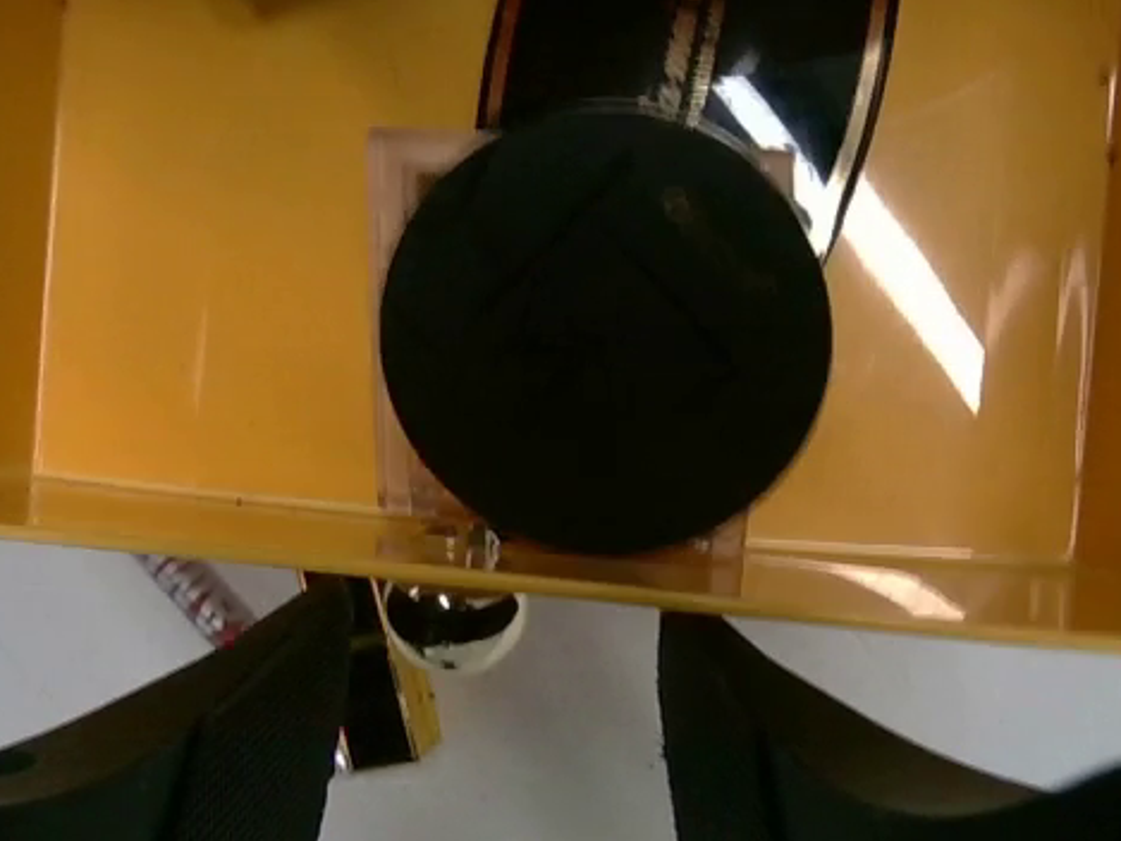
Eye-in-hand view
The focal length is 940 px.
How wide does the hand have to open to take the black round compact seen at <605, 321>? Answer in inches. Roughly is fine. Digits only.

2

